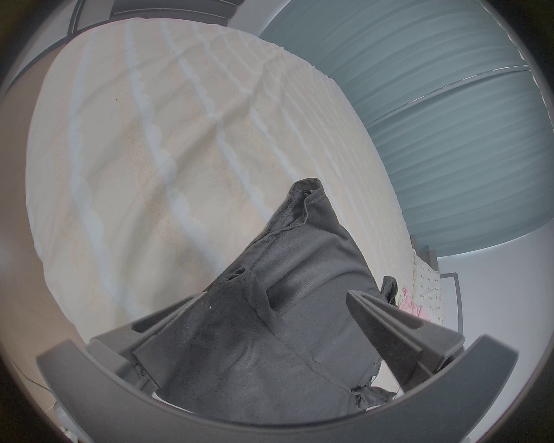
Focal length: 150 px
<question>What's the distance from my viewpoint to the spot at pixel x=276, y=91? In centimeters, please.</question>
<answer>25.1 centimetres.</answer>
<question>What's the depth to the spot at pixel x=303, y=108? In centimeters, please.</question>
<answer>30.7 centimetres.</answer>
<question>From the camera's point of view, is the spot at pixel x=240, y=162 more than 30 centimetres away?</question>
<answer>No.</answer>
<question>distance from camera to the spot at pixel x=264, y=217? In centimeters, please.</question>
<answer>16.9 centimetres.</answer>
<question>Please report the distance between the lens and the spot at pixel x=156, y=116. In centimeters, please.</question>
<answer>10.6 centimetres.</answer>
<question>hey which is further back, the spot at pixel x=358, y=227 or the spot at pixel x=237, y=255</question>
<answer>The spot at pixel x=358, y=227.</answer>
<question>Tell me how far it is between the spot at pixel x=240, y=162 and the spot at pixel x=264, y=217. In centimeters, please.</question>
<answer>7.1 centimetres.</answer>
